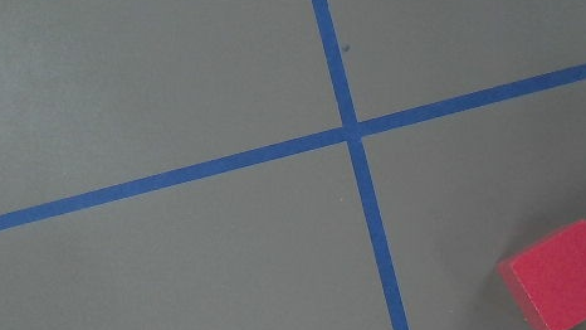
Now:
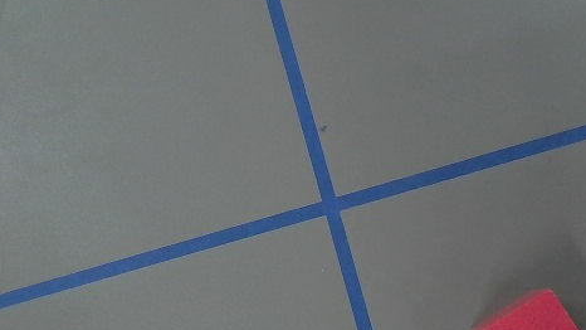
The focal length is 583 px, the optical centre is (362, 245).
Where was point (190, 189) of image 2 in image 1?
[203, 109]
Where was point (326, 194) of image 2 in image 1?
[347, 119]
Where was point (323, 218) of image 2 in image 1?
[344, 144]
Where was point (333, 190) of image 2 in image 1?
[355, 115]
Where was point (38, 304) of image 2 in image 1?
[40, 226]
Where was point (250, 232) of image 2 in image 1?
[266, 157]
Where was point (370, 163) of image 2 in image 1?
[395, 87]
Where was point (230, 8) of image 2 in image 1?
out of view
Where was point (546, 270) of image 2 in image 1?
[577, 205]
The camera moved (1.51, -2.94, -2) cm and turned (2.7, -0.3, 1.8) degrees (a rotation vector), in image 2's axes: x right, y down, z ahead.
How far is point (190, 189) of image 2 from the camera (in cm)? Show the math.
In image 1: (203, 109)
Lens distortion: small
With the camera's turn undone = (203, 109) rotated by (-2.7, 0.3, -1.8) degrees = (204, 143)
Parallax in y = 143 - 189 = -46 px
Pixels from centre = 143 - 245 = -102 px
Depth = (focal length · move down - pixels from centre · move ahead) / parallax = (583 · (-2.94) - (-102) · (-2)) / (-46) = (-1714.02 - 204) / (-46) = -1918.02 / (-46) = 41.7 cm
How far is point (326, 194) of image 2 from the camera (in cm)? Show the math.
In image 1: (347, 119)
Lens distortion: small
With the camera's turn undone = (347, 119) rotated by (-2.7, 0.3, -1.8) degrees = (347, 148)
Parallax in y = 148 - 194 = -46 px
Pixels from centre = 148 - 245 = -97 px
Depth = (focal length · move down - pixels from centre · move ahead) / parallax = (583 · (-2.94) - (-97) · (-2)) / (-46) = (-1714.02 - 194) / (-46) = -1908.02 / (-46) = 41.5 cm
